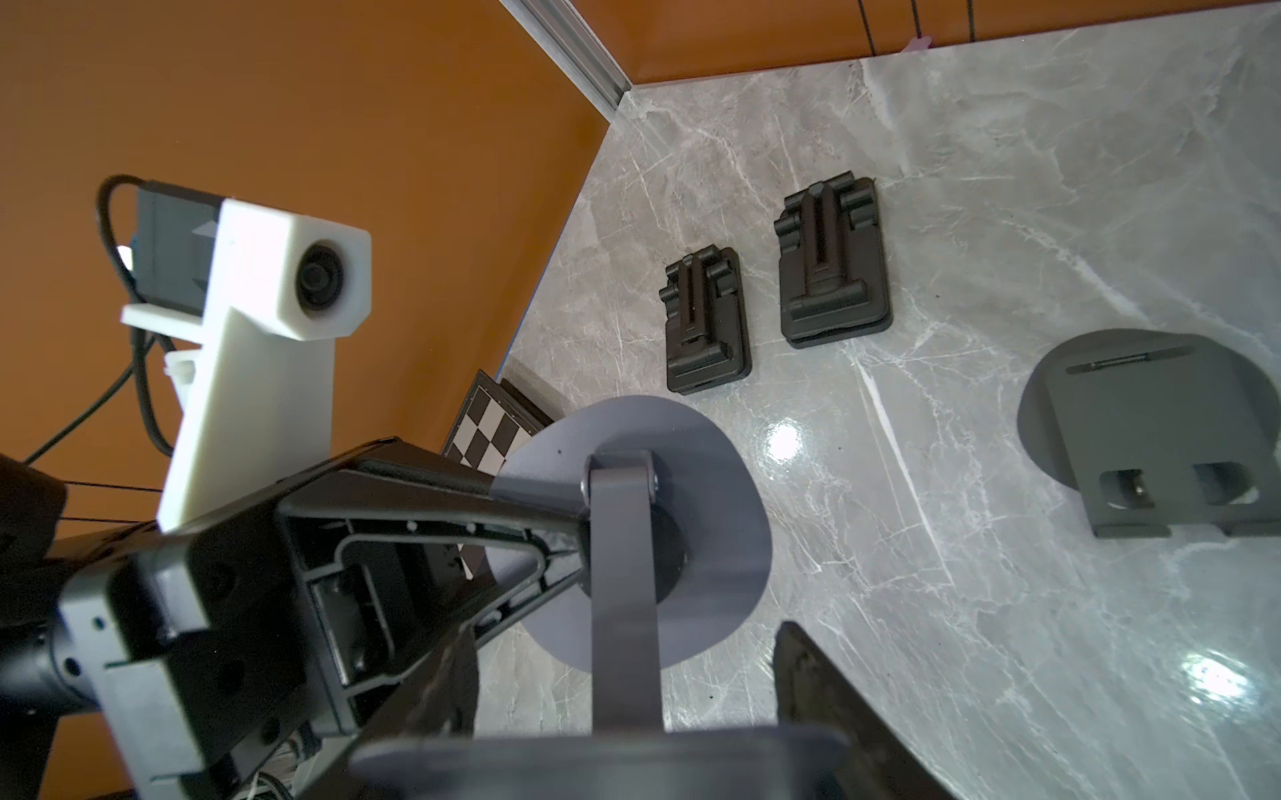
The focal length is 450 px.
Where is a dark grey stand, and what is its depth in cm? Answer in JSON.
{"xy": [1150, 421], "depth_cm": 20.4}
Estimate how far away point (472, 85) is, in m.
0.517
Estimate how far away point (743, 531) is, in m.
0.130
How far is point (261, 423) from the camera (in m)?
0.132
